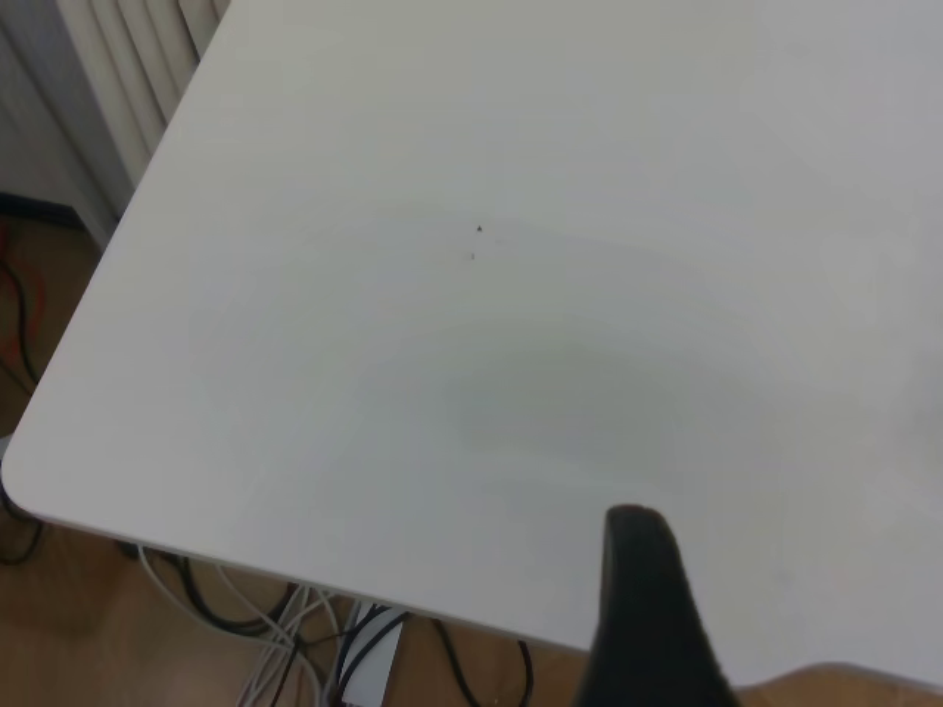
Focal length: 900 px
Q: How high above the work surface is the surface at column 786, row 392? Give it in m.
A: Roughly 0.000 meters
